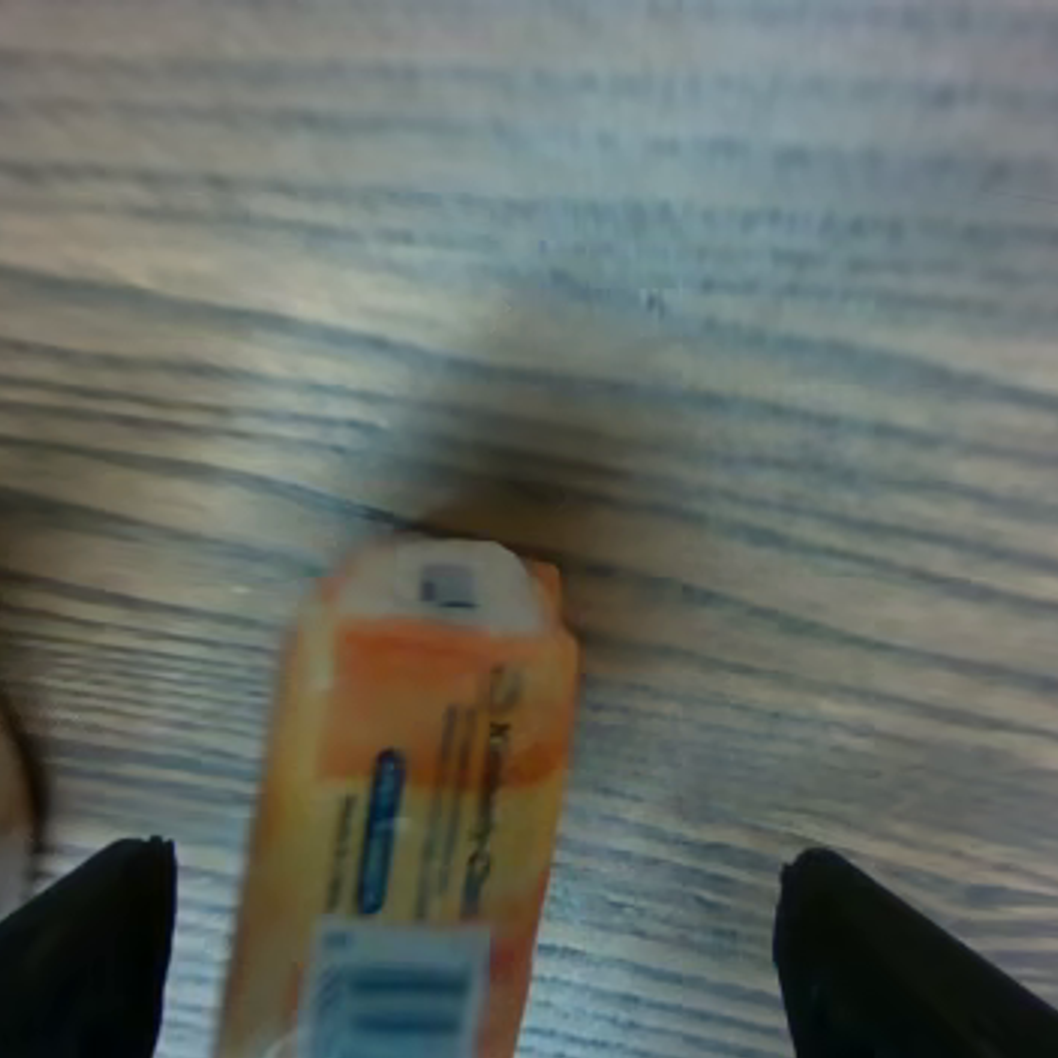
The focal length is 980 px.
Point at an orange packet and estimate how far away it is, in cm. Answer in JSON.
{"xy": [425, 704], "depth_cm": 8.1}
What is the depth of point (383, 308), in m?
0.13
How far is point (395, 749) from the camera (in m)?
0.08
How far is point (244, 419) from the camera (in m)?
0.13
